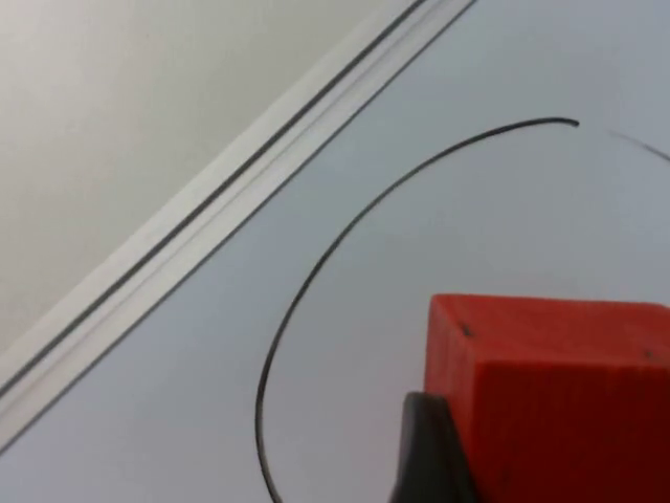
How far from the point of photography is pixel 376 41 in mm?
173

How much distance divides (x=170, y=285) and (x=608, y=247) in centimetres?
11.0

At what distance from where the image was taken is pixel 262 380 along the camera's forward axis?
15.3 cm

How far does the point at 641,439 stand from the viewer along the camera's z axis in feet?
0.290

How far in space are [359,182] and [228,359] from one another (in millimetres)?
56

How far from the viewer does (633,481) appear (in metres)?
0.089

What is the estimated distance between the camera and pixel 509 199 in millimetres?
165

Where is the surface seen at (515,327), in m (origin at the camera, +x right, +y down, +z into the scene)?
(0.029, 0.009, 0.104)

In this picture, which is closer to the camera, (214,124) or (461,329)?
(461,329)

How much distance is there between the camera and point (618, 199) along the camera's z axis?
0.166 meters

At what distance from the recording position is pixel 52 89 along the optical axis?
0.170 metres

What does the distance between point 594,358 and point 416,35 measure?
4.51 inches

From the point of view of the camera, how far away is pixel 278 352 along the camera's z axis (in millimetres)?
154

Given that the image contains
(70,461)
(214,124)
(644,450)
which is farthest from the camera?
(214,124)

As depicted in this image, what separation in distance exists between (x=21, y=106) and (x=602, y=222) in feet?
0.504

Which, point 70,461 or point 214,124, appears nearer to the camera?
point 70,461

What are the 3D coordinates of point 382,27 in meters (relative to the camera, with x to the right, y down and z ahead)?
(0.013, -0.066, 0.174)
